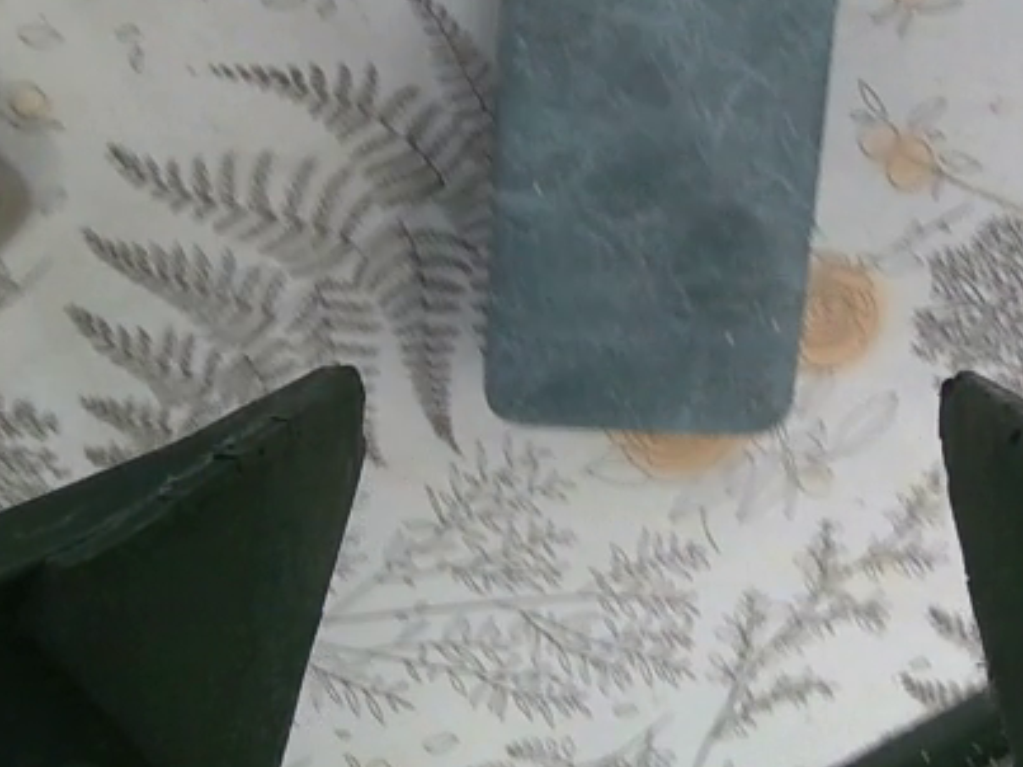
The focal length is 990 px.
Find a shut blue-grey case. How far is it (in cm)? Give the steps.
Pixel: (668, 29)
Endpoints: (501, 20), (829, 48)
Apparent span = √((829 - 501)² + (48 - 20)²) = 329 px
Actual span ≈ 6.6 cm
Depth = focal length × actual span / apparent span = 990 × 6.6 / 329 = 19.9 cm
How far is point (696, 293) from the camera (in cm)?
20.3
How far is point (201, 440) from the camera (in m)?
0.11
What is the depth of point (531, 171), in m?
0.20
